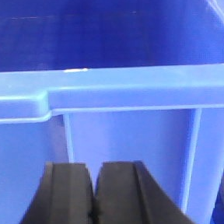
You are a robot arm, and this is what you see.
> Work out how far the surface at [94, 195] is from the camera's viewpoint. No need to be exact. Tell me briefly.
96 millimetres.
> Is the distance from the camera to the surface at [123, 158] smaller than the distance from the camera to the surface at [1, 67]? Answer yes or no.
Yes
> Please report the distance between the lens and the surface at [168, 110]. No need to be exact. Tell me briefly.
Somewhere near 208 millimetres.
